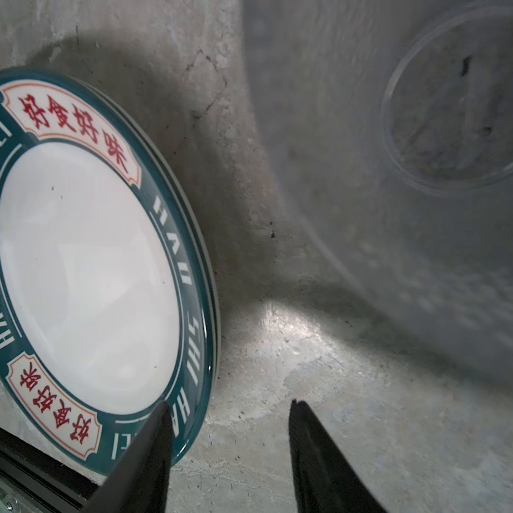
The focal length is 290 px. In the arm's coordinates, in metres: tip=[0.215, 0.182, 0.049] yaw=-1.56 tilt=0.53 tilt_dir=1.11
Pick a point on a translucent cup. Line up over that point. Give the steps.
Translucent cup: at (477, 97)
Going straight down, the gripper lands at: (270, 349)
Error right in the picture: about 0.060 m
Error up in the picture: about 0.092 m
Picture right, in the arm's axes = (cos(yaw), sin(yaw)) = (cos(-1.56), sin(-1.56)) = (0.011, -1.000)
Picture up, in the arm's axes = (-sin(yaw), cos(yaw)) = (1.000, 0.011)
Move = error right * picture right + error up * picture up = 0.060 * (0.011, -1.000) + 0.092 * (1.000, 0.011) = (0.093, -0.059) m
Target = tip + move = (0.215, 0.182) + (0.093, -0.059) = (0.308, 0.123) m
Distance to move = sqrt(0.093^2 + (-0.059)^2) = 0.110 m
Lined up before moving (within 0.02 m)? 0.110 >= 0.02, so no
